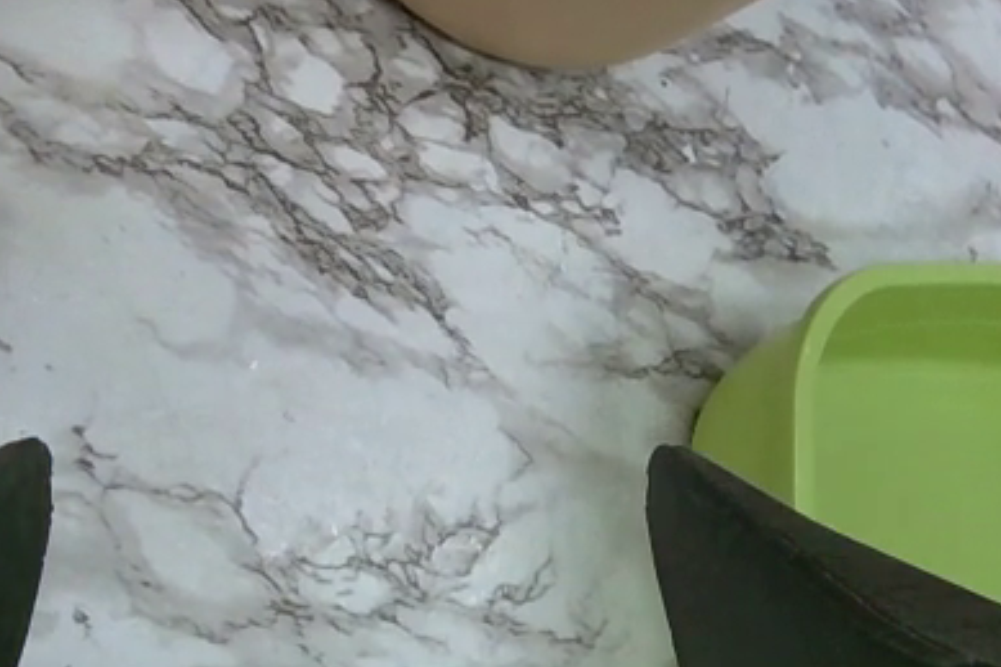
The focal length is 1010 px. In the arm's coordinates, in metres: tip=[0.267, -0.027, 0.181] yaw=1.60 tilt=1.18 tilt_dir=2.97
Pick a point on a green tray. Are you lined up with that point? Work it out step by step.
Green tray: pixel (991, 423)
Where the gripper would land if it went straight down: (115, 538)
Gap right in the image ≈ 0.410 m
Gap up in the image ≈ 0.066 m
Image right, in the arm's axes = (cos(yaw), sin(yaw)) = (cos(1.60), sin(1.60)) = (-0.029, 1.000)
Image up, in the arm's axes = (-sin(yaw), cos(yaw)) = (-1.000, -0.029)
Move = gap right × image right + gap up × image up = 0.410 × (-0.029, 1.000) + 0.066 × (-1.000, -0.029) = (-0.078, 0.408) m
Target = tip + move = (0.267, -0.027) + (-0.078, 0.408) = (0.189, 0.381) m
Length of the move = √((-0.078)² + 0.408²) = 0.415 m
Lined up (within 0.02 m)? 0.415 ≥ 0.02, so no
